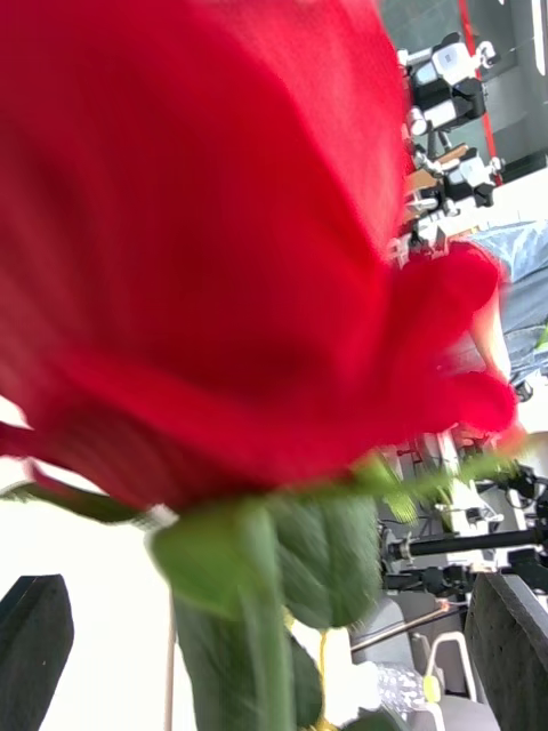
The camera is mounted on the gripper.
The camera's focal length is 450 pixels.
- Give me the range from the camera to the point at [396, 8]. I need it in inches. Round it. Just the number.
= 219
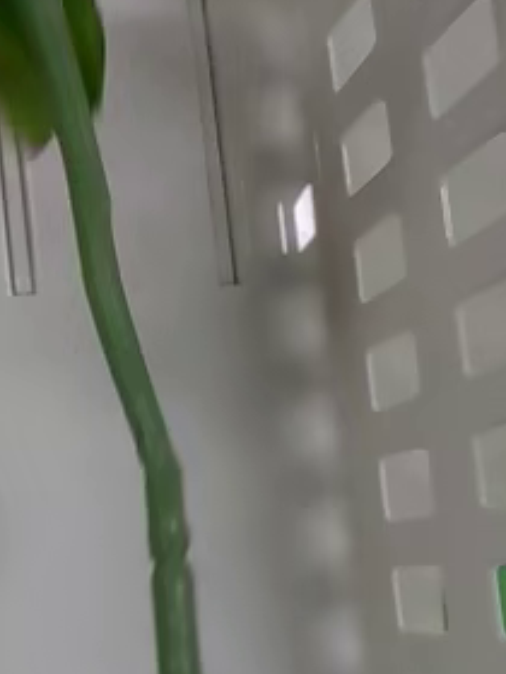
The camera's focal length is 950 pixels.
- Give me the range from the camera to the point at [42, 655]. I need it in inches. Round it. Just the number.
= 8
